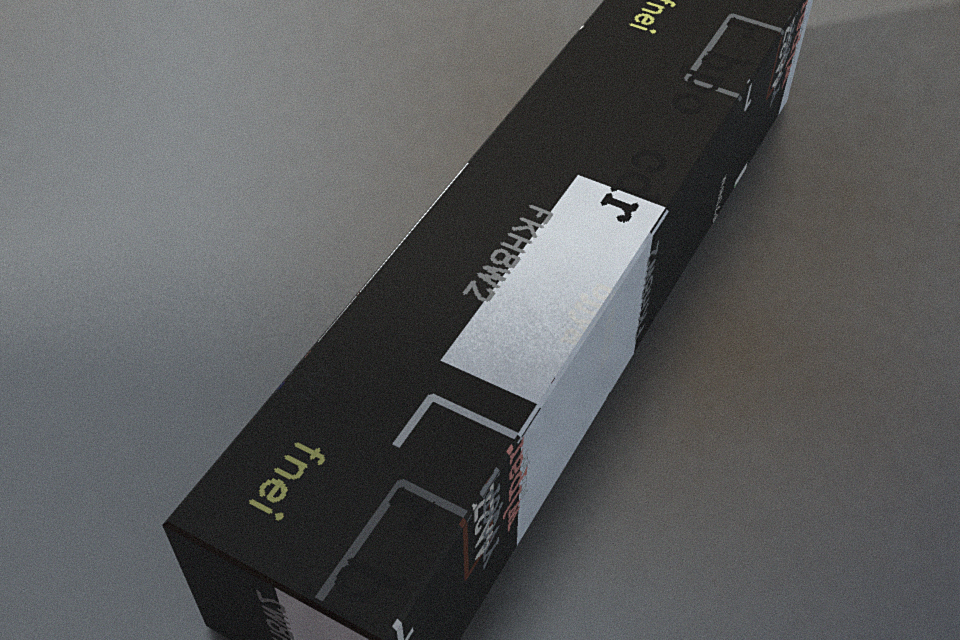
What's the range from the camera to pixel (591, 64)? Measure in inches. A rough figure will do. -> 11 in.
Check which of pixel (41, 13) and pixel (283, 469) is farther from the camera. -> Pixel (41, 13).
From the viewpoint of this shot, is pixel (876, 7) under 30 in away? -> Yes.
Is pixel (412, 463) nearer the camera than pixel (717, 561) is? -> Yes.
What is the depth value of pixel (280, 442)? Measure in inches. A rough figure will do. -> 8 in.
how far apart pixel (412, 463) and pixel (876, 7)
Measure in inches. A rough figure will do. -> 9 in.
